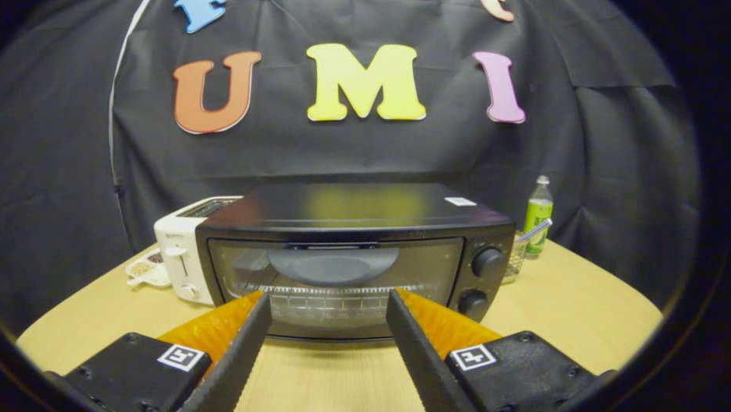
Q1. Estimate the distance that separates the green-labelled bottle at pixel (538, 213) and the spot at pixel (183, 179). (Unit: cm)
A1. About 97.1 centimetres apart.

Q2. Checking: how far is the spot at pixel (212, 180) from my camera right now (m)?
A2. Depth: 0.666 metres.

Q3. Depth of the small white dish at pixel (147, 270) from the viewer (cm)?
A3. That's 37.4 centimetres.

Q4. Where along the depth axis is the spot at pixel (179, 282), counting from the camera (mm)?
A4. Around 304 millimetres.

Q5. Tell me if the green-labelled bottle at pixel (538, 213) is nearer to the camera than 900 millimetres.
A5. Yep.

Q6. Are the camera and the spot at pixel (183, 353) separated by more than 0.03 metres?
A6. Yep.

